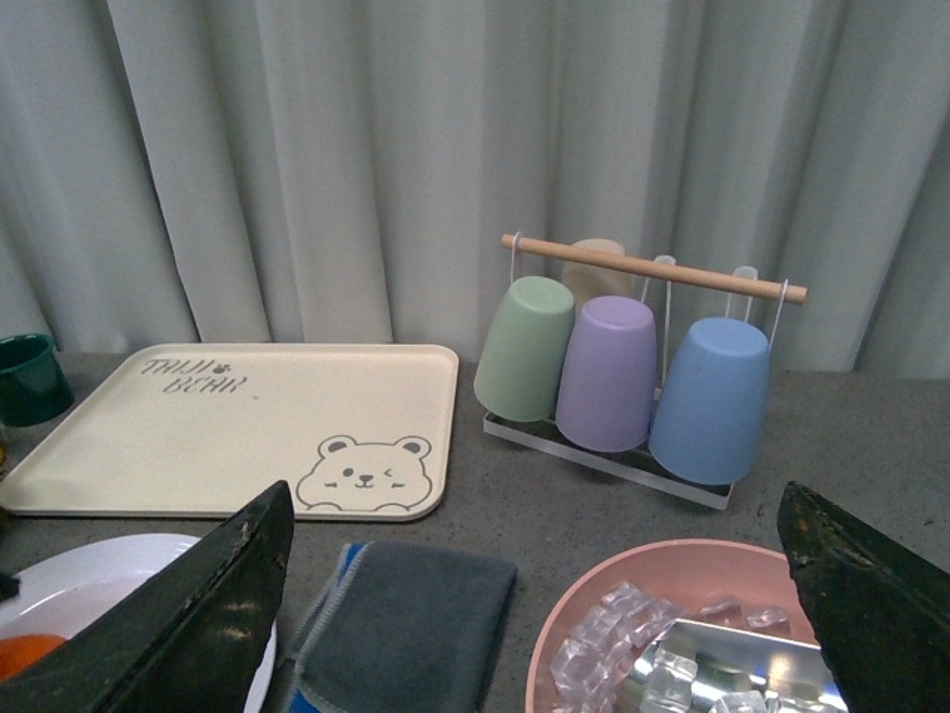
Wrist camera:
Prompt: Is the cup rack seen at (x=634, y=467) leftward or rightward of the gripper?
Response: right

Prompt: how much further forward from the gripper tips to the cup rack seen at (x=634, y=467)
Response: about 12.5 inches

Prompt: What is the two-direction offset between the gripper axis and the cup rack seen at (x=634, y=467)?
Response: right: 5.0 inches / down: 10.2 inches

